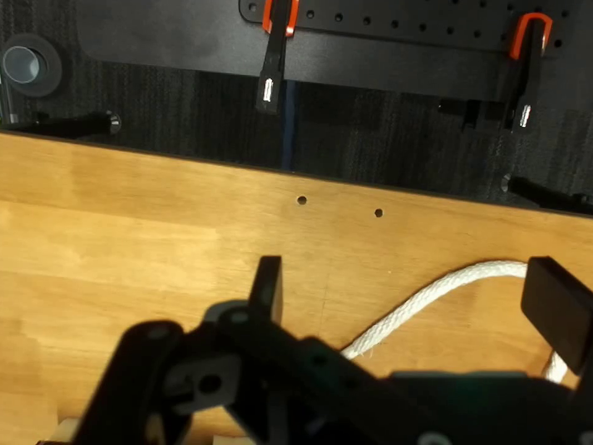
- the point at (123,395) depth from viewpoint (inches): 3.5
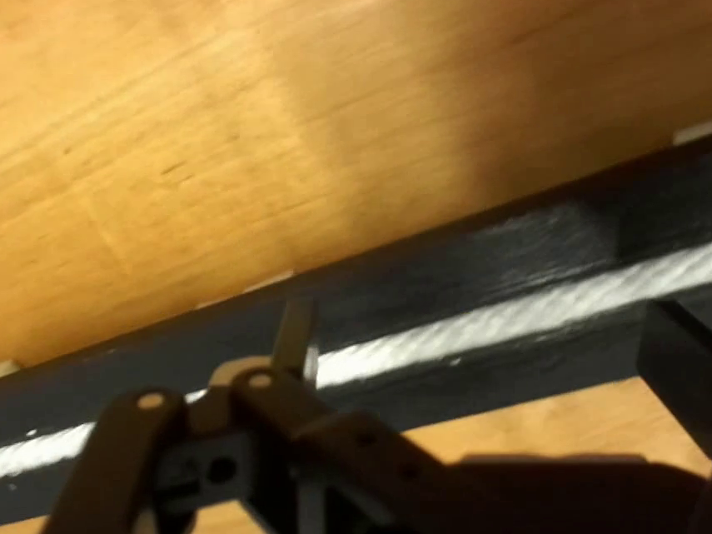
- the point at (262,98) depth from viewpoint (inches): 9.4
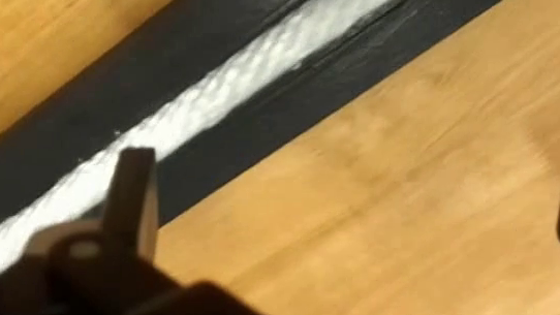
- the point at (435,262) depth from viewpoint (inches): 15.4
